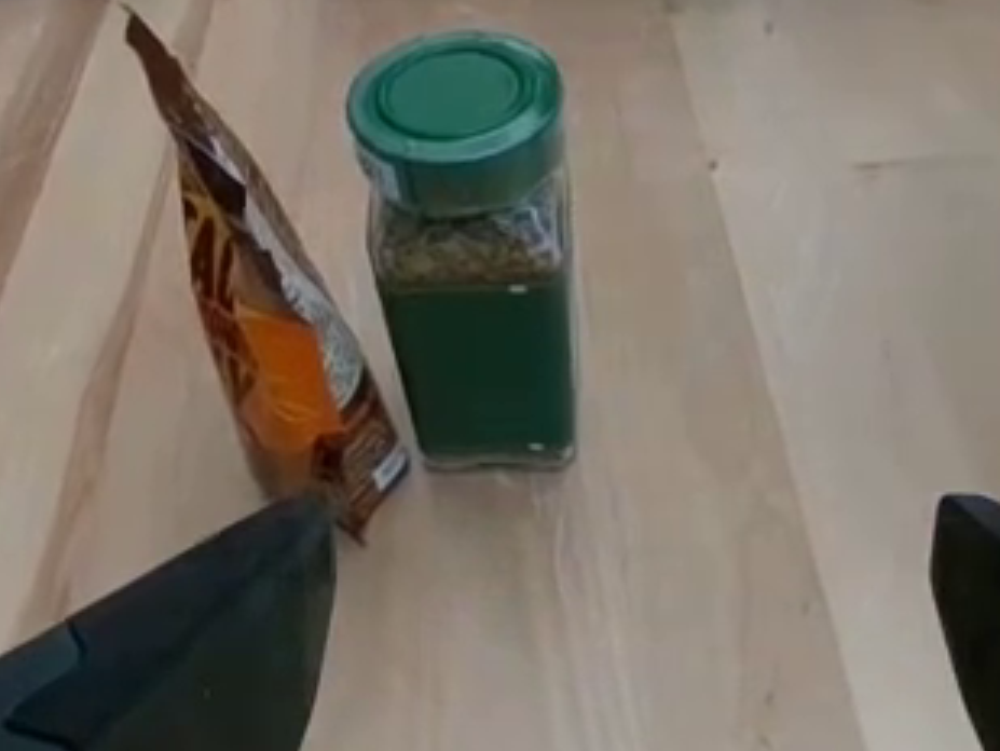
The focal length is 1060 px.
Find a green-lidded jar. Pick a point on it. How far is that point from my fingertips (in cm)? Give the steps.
Where the fingertips would meet: at (639, 533), depth ≈ 10.9 cm
Green-lidded jar: at (454, 95), depth ≈ 21.4 cm
Forward = object depth - fingertip depth = 21.4 - 10.9 = 10.5 cm
Right of the fingertips ≈ -2.7 cm
Down from the fingertips ≈ -7.1 cm
Distance = sqrt(forward^2 + right^2 + down^2) = sqrt(10.5^2 + (-2.7)^2 + (-7.1)^2) = 13.0 cm
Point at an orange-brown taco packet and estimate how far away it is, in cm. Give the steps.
Position in the image: (325, 448)
Opposite edges: (132, 14), (359, 529)
Span in pixels = sqrt((359 - 132)^2 + (529 - 14)^2) = 563 px
Real span ≈ 13.0 cm
Depth = focal length * real span / span in pixels = 1060 * 13.0 / 563 = 24.5 cm
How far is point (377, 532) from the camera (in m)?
0.27
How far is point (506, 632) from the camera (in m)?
0.25
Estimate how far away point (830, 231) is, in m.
0.33
